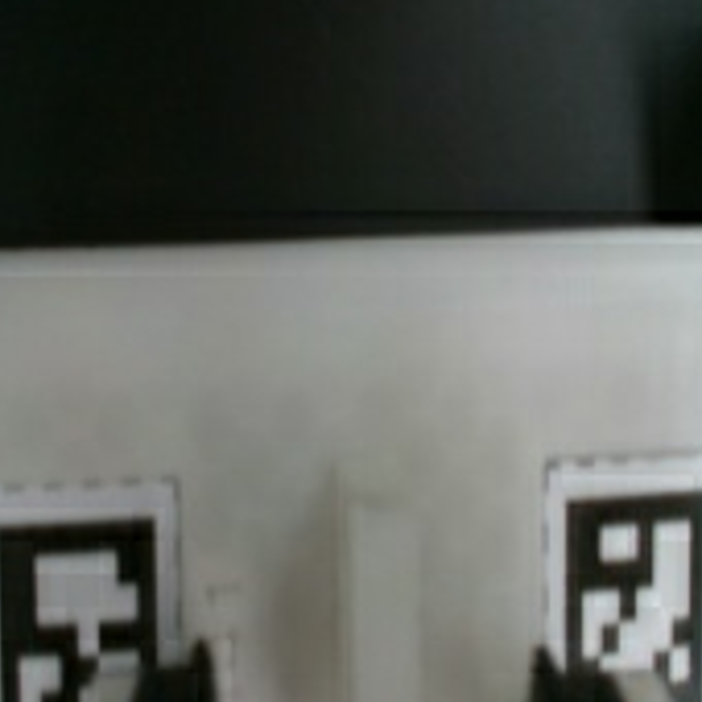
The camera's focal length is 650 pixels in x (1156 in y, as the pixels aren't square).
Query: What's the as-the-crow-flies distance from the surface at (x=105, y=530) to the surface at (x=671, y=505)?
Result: 7.6 centimetres
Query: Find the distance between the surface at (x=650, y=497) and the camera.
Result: 9.0 centimetres
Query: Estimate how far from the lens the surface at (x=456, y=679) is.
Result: 8.9 centimetres
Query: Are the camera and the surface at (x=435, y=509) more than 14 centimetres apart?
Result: No
